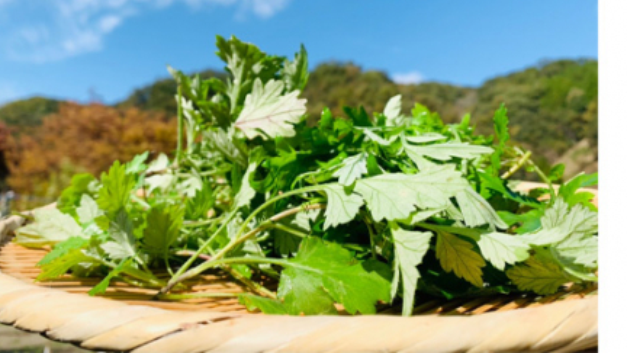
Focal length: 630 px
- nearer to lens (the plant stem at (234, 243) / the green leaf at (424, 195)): The green leaf
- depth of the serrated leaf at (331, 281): 31.2cm
